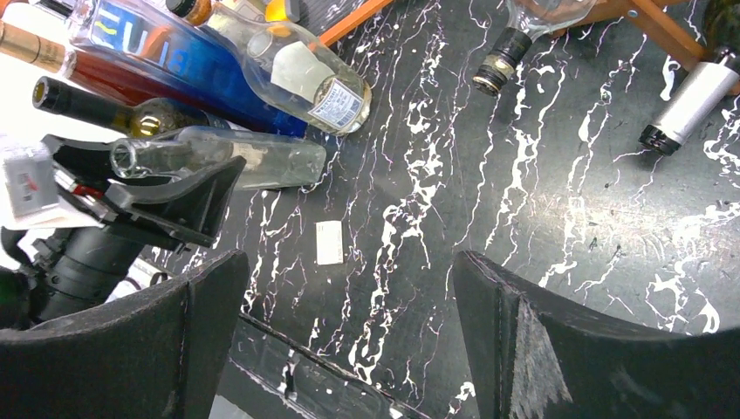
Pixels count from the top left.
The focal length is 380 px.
Query: Could the gripper sweep through the whole right half of the photo and hit the dark bottle at <161, 115>?
Result: no
Query: Compared with panning right, does panning the camera left carry more or less chance of the dark bottle at <161, 115> blocking the middle of the view?
Result: more
Query: If the gripper's shell got scuffed by the wine bottle at <299, 76>, which side, right or left in the camera's view, would the scuff least likely be on?
Result: right
